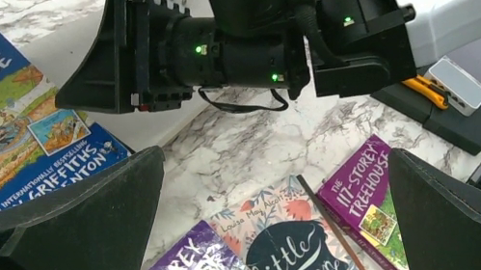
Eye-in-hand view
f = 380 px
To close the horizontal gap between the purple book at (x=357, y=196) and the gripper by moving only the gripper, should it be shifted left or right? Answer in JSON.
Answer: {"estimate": "right"}
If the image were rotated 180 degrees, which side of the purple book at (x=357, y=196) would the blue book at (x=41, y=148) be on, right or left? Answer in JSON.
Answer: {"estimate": "right"}
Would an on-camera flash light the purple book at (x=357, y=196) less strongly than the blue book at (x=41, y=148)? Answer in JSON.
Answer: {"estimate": "yes"}
